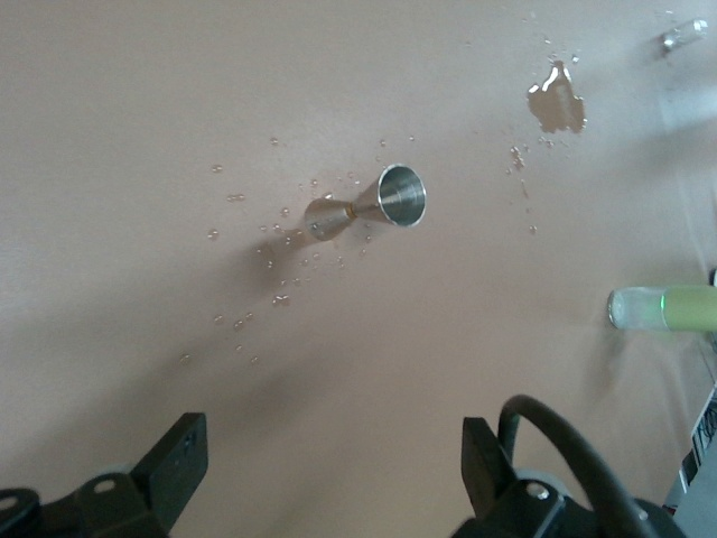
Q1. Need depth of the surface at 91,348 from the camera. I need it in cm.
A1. 30.4

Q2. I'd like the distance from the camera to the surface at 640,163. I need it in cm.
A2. 86.2

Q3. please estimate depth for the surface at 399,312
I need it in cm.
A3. 47.2

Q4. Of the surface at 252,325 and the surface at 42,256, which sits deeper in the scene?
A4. surface at 252,325

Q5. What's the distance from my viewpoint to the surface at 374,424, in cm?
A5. 44.4

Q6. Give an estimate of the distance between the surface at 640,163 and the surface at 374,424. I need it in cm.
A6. 78.2

